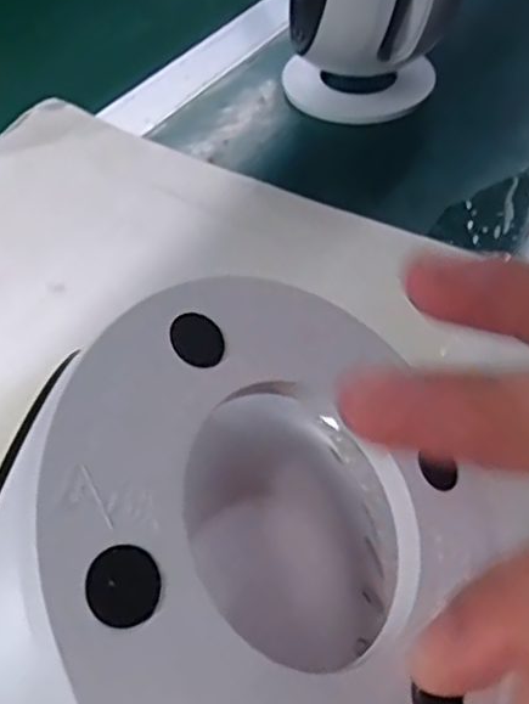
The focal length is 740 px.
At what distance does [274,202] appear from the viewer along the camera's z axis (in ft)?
1.19

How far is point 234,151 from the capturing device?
402 mm

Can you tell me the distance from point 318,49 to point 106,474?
0.32 m

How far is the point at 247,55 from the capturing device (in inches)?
18.13

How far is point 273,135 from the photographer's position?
40.9cm

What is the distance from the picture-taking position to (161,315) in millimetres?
131

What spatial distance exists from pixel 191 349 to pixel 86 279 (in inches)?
8.74

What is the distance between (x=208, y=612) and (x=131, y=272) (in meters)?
0.24

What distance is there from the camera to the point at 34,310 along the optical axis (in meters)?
0.34

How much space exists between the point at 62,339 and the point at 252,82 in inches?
8.32

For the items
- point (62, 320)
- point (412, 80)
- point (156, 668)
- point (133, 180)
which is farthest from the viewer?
point (412, 80)

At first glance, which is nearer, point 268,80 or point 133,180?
point 133,180

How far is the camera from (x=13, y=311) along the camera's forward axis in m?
0.34

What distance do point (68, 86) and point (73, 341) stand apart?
1.23m

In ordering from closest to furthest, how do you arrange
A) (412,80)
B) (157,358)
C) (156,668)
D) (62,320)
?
(156,668) < (157,358) < (62,320) < (412,80)

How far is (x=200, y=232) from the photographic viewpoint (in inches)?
13.86

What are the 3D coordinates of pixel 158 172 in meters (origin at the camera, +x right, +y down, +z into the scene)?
(-0.055, -0.094, 0.382)

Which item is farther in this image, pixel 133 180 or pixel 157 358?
pixel 133 180

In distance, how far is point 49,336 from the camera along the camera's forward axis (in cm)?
32.6

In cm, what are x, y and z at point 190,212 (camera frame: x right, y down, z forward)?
(-3.6, -6.9, 36.2)

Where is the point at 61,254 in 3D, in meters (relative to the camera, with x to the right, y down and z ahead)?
(-0.094, -0.046, 0.350)

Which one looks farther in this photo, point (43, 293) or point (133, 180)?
point (133, 180)
